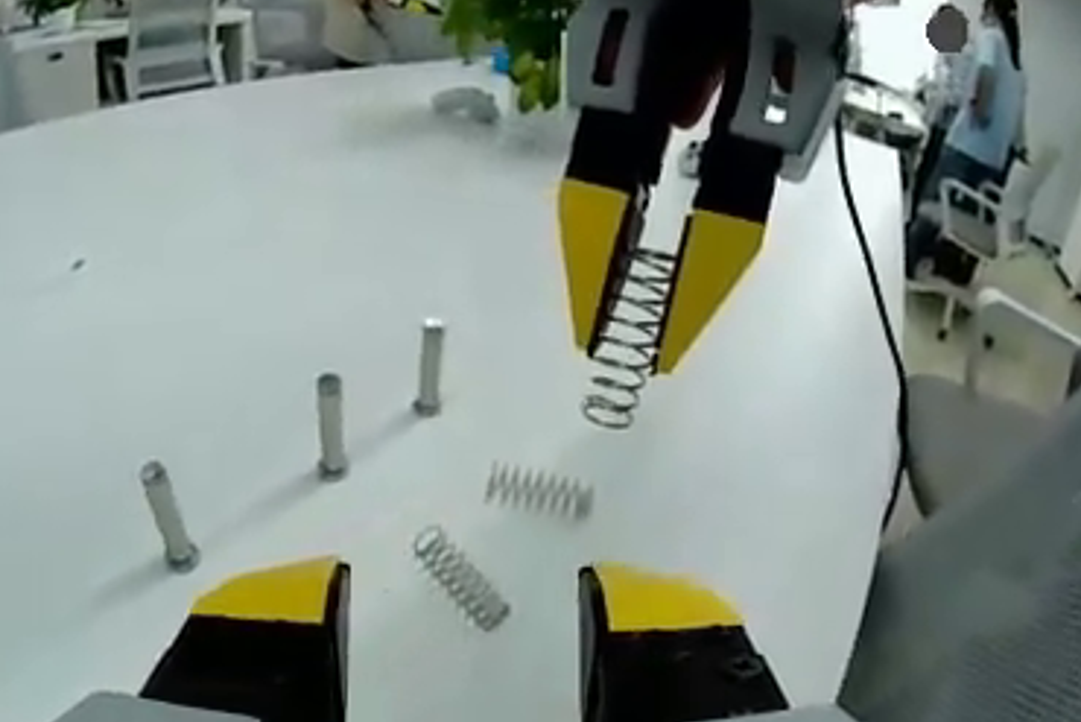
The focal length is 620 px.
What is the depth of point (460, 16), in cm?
84.4
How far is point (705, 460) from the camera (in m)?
0.33
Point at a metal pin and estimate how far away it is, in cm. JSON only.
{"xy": [156, 483], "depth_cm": 20.5}
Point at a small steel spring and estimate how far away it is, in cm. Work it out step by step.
Location: (544, 492)
Edges: (489, 482), (592, 502)
Size in the image = sqrt((592 - 489)^2 + (502 - 482)^2) = 105 px
Actual size ≈ 5.4 cm
Distance = focal length * actual size / size in the image = 620 * 5.4 / 105 = 31.9 cm
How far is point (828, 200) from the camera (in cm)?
87.1
